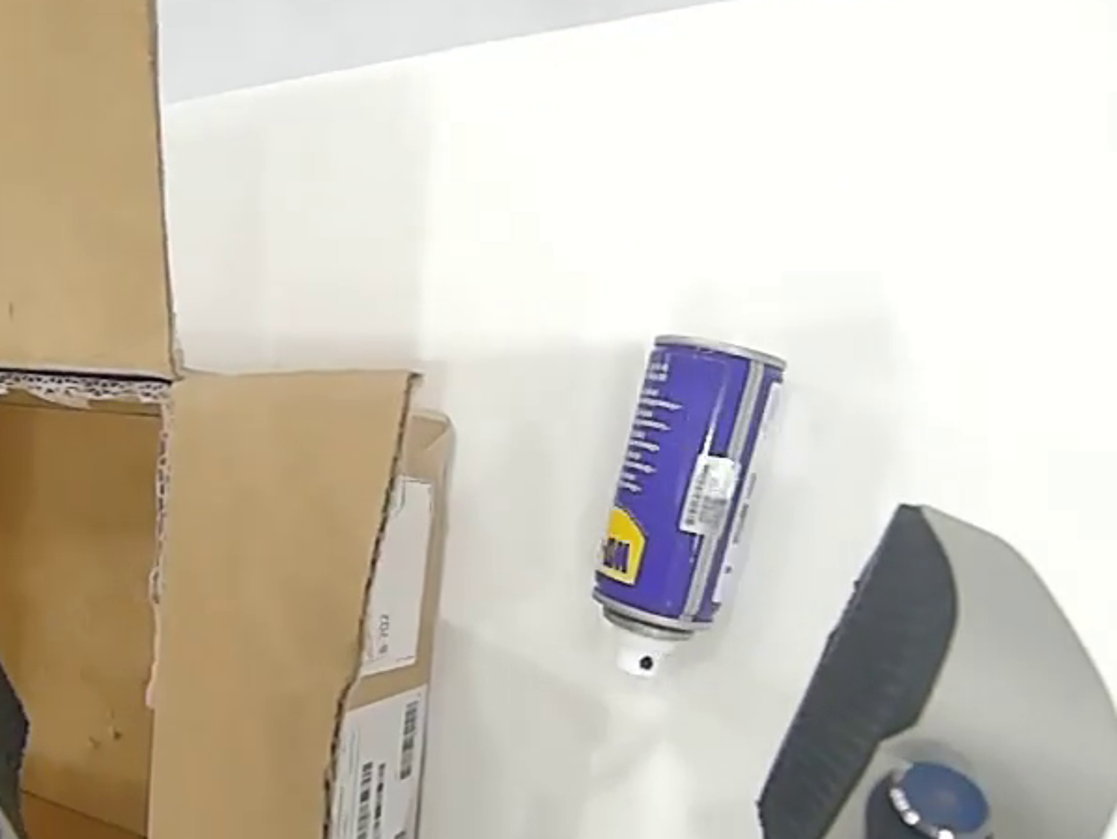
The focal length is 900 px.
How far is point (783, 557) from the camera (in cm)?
32.0
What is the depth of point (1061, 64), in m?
0.279
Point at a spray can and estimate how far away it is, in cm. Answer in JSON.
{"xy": [682, 490], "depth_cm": 29.1}
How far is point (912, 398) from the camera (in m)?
0.301
